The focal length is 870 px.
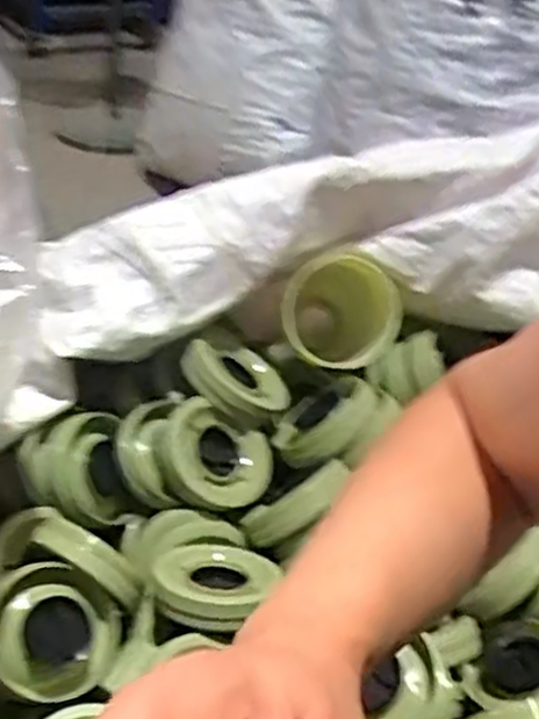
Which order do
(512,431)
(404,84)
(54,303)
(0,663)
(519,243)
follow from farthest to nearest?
(404,84), (519,243), (54,303), (0,663), (512,431)

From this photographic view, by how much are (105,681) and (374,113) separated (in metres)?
1.363

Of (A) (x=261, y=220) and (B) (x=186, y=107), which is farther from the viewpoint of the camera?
(B) (x=186, y=107)

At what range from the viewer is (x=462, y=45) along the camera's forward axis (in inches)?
67.87

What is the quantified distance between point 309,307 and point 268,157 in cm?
120.8

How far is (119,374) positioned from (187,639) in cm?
36.6

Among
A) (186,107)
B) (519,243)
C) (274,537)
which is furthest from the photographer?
(186,107)

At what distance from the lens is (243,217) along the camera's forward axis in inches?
41.34

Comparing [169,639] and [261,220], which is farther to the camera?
[261,220]

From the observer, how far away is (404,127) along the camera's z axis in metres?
1.713

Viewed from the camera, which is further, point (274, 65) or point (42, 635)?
point (274, 65)

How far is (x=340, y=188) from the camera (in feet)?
3.498

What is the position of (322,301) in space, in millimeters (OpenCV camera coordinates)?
(78, -85, 1319)

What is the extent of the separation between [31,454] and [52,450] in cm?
2.5

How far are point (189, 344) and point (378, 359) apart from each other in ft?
0.837

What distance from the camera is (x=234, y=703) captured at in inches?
9.77

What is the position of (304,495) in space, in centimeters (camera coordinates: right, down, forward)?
(3.8, 14.5, 91.6)

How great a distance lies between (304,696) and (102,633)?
641 millimetres

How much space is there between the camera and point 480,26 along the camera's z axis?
1.731m

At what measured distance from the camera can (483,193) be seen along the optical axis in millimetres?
1125

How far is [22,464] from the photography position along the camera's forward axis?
98.5cm

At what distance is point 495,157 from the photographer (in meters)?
1.137

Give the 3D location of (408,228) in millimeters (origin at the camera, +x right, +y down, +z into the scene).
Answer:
(171, -161, 1115)
